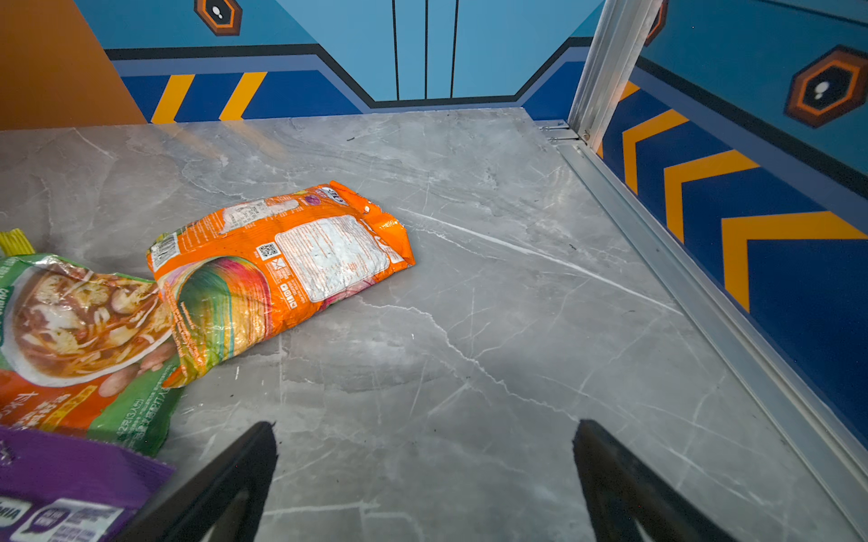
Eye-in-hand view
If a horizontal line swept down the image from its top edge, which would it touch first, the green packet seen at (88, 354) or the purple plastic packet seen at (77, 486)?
The green packet
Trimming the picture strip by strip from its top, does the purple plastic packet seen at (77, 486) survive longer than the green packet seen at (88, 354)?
Yes
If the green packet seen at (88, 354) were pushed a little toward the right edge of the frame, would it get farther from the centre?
No
